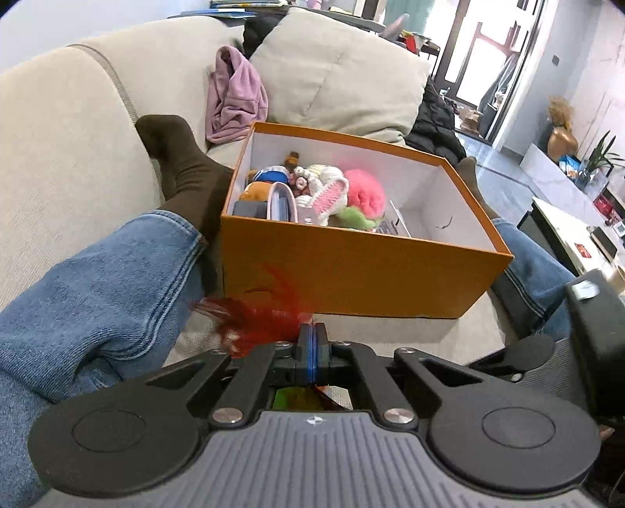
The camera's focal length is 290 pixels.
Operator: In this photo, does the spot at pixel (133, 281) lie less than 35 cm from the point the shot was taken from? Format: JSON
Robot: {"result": true}
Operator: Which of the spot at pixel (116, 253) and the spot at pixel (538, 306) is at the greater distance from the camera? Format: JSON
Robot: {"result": "spot at pixel (538, 306)"}
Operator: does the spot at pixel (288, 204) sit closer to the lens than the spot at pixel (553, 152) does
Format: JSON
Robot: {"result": true}
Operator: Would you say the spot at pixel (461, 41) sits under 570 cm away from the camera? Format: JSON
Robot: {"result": true}
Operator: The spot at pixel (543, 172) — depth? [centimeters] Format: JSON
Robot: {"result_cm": 198.8}
